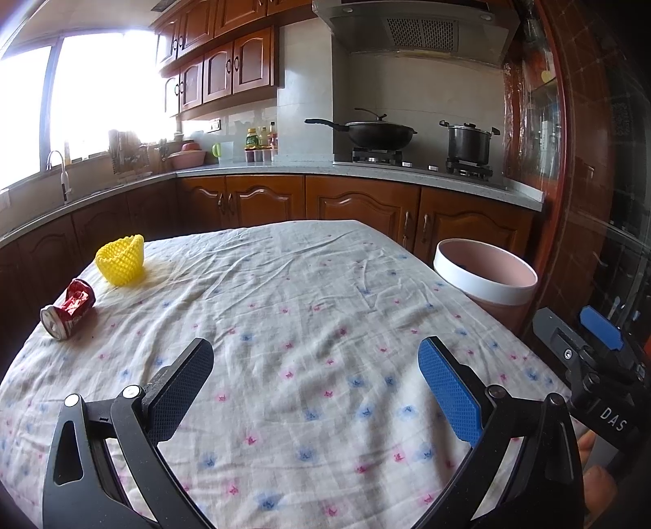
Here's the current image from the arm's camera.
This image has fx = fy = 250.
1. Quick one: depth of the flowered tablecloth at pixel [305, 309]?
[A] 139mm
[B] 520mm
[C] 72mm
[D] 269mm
D
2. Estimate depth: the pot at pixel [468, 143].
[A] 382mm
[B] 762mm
B
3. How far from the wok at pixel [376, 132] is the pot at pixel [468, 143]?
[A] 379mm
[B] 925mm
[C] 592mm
A
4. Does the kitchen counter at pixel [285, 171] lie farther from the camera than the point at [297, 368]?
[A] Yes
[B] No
A
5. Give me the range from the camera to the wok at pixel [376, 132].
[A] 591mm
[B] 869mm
B
